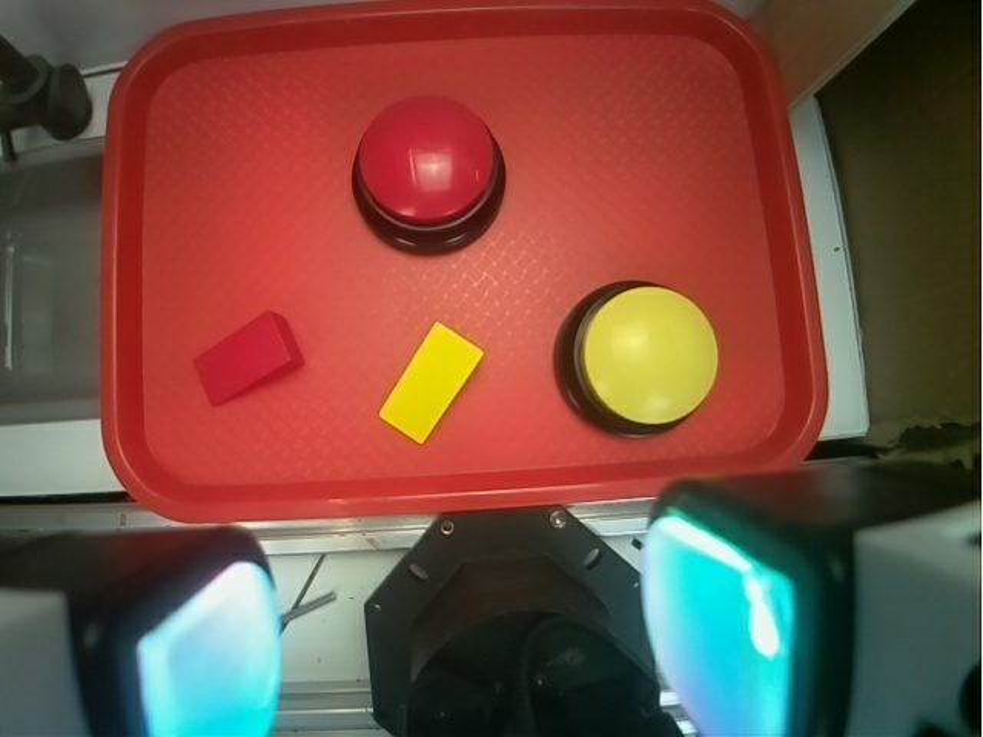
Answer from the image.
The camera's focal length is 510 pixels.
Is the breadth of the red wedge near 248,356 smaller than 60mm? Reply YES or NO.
YES
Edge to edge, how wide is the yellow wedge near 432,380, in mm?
31mm
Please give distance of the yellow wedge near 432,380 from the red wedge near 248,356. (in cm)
10.1cm
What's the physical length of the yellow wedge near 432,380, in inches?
2.5in
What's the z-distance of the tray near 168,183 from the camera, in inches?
11.4in
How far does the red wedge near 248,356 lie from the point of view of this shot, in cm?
27.1cm
